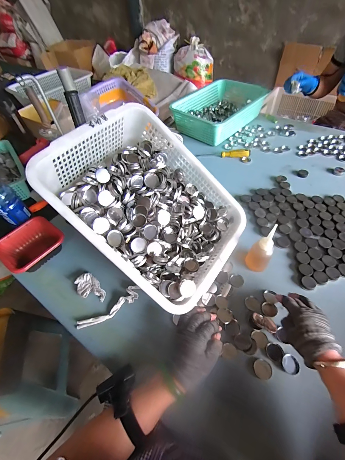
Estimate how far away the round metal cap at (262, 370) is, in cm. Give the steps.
Edge pixels: (262, 359), (262, 380)
Real size ≈ 4.1 cm
Size in pixels = 380 - 359 = 21 px
Focal length ≈ 220 px
Distance from the camera = focal length * real size / size in pixels = 220 * 4.1 / 21 = 43.0 cm
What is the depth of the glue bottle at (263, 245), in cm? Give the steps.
Edge pixels: (277, 223), (250, 270)
Real size ≈ 13.0 cm
Size in pixels = sqrt((277 - 250)^2 + (270 - 223)^2) = 54 px
Distance from the camera = focal length * real size / size in pixels = 220 * 13.0 / 54 = 53.0 cm
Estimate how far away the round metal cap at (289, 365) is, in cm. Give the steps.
Edge pixels: (290, 354), (290, 374)
Real size ≈ 4.1 cm
Size in pixels = 374 - 354 = 20 px
Distance from the camera = focal length * real size / size in pixels = 220 * 4.1 / 20 = 45.1 cm
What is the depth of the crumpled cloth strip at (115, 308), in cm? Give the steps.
Edge pixels: (77, 329), (139, 287)
Real size ≈ 18.0 cm
Size in pixels = sqrt((139 - 77)^2 + (329 - 287)^2) = 75 px
Distance from the camera = focal length * real size / size in pixels = 220 * 18.0 / 75 = 52.8 cm
